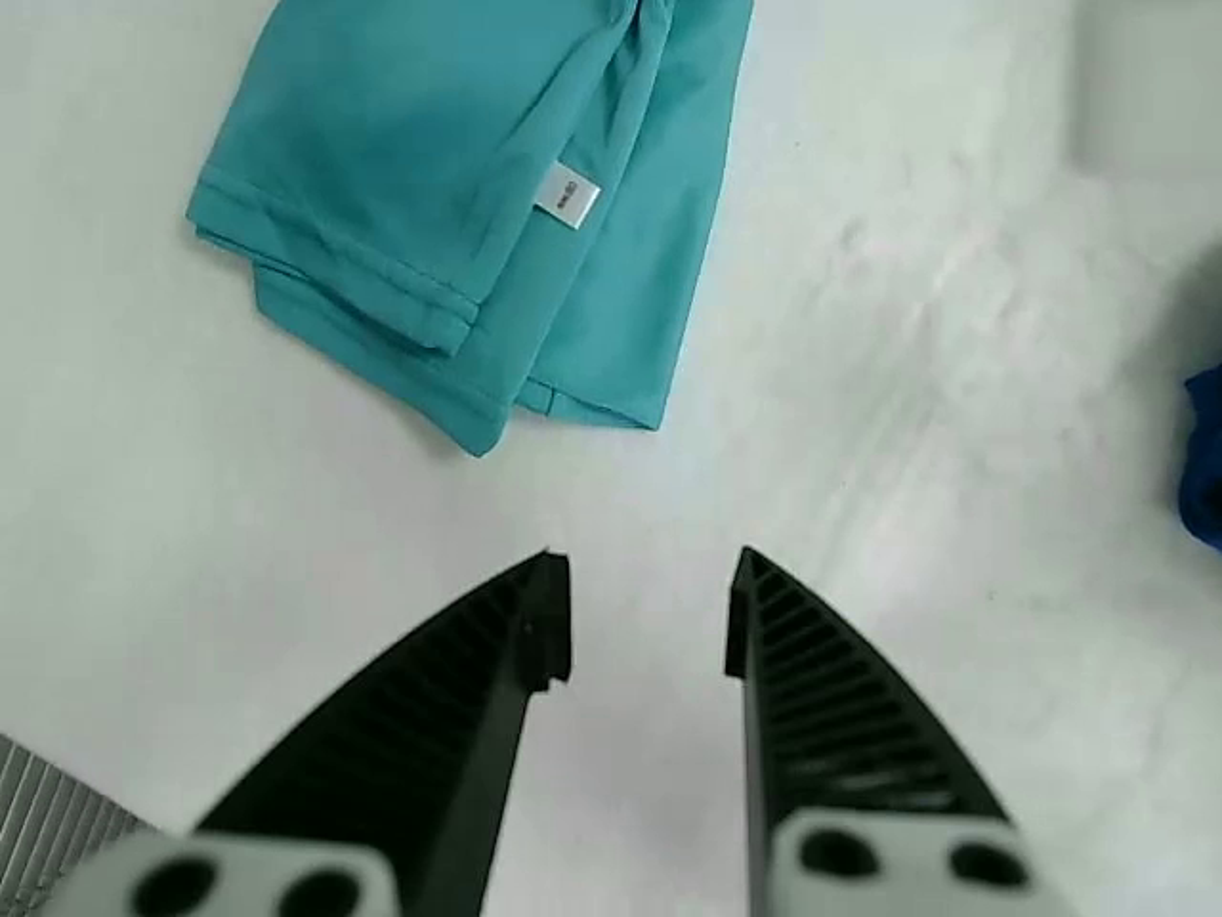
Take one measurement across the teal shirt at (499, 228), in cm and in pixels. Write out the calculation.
Actual span ~ 16.1 cm
Edge pixels: (195, 228), (711, 228)
Span in the image = 711 - 195 = 516 px
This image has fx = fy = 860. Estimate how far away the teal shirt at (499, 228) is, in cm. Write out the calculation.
Distance = focal length * actual span / span in the image = 860 * 16.1 / 516 = 26.8 cm
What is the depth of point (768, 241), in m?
0.26
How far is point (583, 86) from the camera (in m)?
0.24
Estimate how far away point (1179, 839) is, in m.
0.24
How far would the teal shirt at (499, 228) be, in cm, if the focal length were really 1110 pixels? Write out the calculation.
Distance = focal length * actual span / span in the image = 1110 * 16.1 / 516 = 34.6 cm
